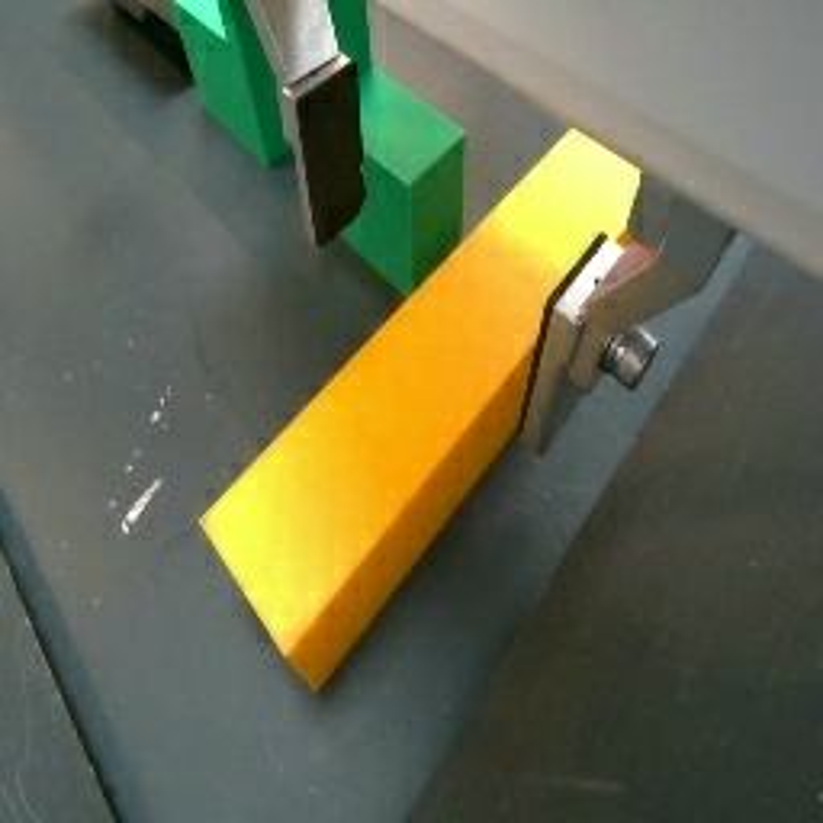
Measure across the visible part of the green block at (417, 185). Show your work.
Actual size: about 3.5 cm
Edge pixels: (367, 180), (459, 190)
Apparent size = sqrt((459 - 367)^2 + (190 - 180)^2) = 93 px
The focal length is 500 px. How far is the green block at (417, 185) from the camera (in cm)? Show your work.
Depth = focal length * actual size / apparent size = 500 * 3.5 / 93 = 18.8 cm
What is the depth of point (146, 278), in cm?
22.2
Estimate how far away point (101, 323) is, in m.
0.212
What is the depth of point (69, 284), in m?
0.223
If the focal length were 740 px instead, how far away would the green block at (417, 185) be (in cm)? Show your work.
Depth = focal length * actual size / apparent size = 740 * 3.5 / 93 = 27.8 cm
